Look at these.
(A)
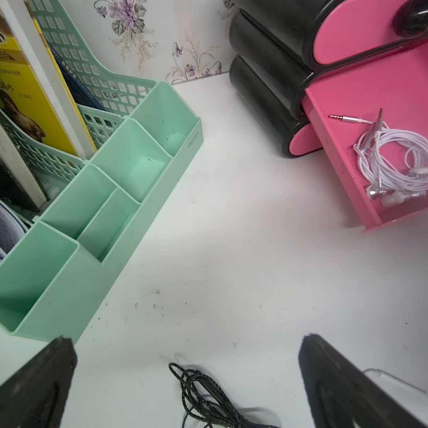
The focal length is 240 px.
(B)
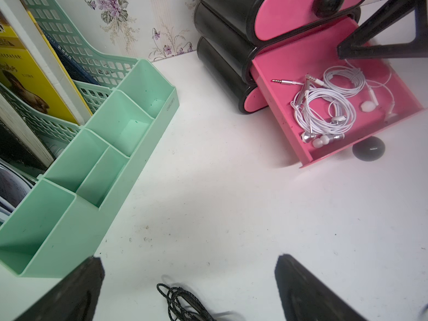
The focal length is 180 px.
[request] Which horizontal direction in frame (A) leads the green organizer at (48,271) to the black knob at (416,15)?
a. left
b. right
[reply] b
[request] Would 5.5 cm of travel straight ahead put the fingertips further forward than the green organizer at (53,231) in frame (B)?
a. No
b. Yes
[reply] a
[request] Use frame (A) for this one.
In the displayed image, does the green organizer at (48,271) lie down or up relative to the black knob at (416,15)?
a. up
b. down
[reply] b
